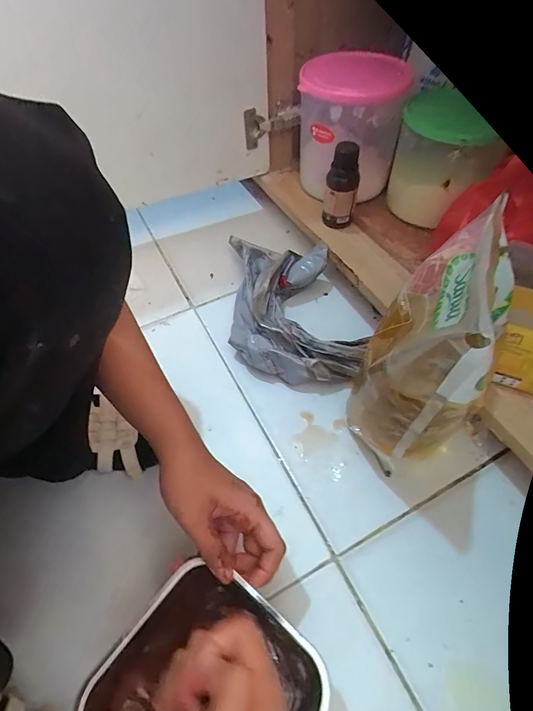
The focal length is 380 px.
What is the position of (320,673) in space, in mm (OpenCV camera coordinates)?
(37, 216, 260)

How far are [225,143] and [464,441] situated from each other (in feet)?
1.91

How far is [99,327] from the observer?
0.722 feet

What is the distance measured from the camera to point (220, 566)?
0.945 feet

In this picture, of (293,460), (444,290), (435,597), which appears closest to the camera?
(444,290)

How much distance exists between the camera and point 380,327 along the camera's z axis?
373 mm

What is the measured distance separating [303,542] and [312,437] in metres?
0.12

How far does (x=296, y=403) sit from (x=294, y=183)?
0.39m

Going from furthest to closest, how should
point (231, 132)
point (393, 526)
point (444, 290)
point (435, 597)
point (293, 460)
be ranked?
point (231, 132) > point (293, 460) > point (393, 526) > point (435, 597) > point (444, 290)

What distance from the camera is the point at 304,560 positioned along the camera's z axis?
0.40 m

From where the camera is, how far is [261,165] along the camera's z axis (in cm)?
66.6

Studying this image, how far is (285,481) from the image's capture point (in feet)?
1.47

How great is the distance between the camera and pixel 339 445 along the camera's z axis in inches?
18.28

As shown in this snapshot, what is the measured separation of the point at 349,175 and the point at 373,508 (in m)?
0.43

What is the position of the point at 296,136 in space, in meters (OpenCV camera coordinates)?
(0.049, -0.355, 0.619)

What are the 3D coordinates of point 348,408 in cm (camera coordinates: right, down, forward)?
(10.5, 6.7, 48.7)

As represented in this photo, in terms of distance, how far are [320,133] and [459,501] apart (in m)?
0.51

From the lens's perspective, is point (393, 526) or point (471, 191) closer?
point (393, 526)

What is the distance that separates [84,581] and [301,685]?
241 mm

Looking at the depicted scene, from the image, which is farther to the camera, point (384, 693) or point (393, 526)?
point (393, 526)

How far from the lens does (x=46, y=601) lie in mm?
381

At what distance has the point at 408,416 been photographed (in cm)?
32.2

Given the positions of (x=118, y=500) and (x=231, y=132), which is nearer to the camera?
(x=118, y=500)
